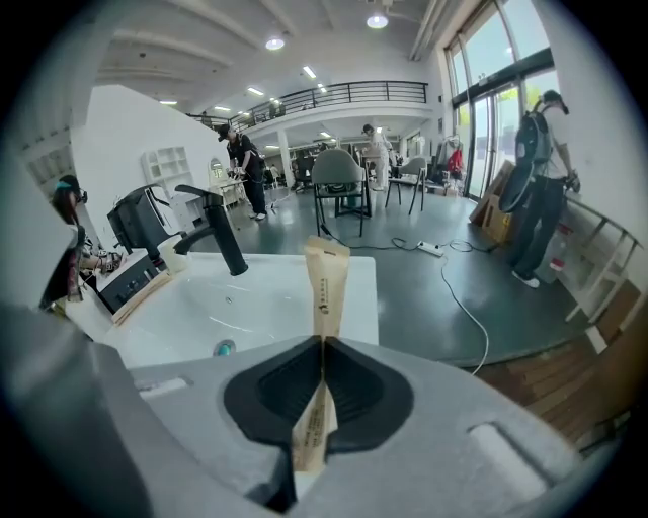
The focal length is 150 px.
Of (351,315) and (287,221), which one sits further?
(287,221)

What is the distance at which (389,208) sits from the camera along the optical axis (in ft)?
7.119

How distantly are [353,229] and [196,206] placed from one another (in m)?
3.869

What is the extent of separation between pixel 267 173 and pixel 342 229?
1.811 meters

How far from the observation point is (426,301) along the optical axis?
75.7 cm

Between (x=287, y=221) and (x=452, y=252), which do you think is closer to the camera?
(x=452, y=252)

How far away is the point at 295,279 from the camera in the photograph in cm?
29.0

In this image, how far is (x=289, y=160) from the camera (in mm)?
5177

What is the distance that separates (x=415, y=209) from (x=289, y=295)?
2.453 meters

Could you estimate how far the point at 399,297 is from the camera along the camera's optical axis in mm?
811

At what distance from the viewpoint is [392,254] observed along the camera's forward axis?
1173 millimetres

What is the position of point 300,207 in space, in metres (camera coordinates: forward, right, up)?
(2.736, -0.475, 0.983)

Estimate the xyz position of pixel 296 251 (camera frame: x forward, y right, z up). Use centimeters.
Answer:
(139.7, -27.4, 8.5)

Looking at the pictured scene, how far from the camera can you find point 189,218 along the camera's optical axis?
249.9 centimetres

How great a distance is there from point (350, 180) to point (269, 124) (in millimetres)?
5863

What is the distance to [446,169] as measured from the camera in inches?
109.12
